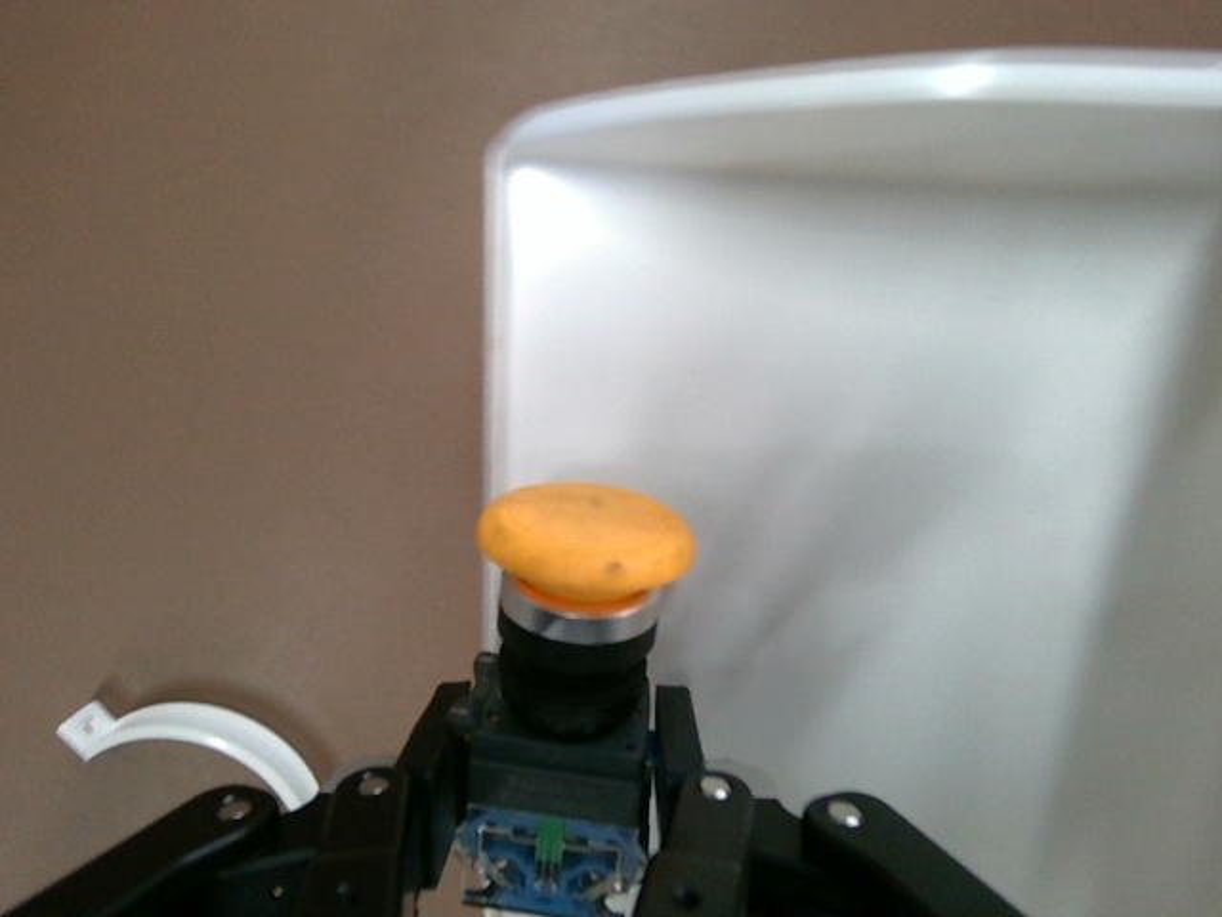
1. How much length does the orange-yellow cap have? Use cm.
Approx. 3.8 cm
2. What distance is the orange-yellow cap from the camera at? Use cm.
Approx. 13.0 cm
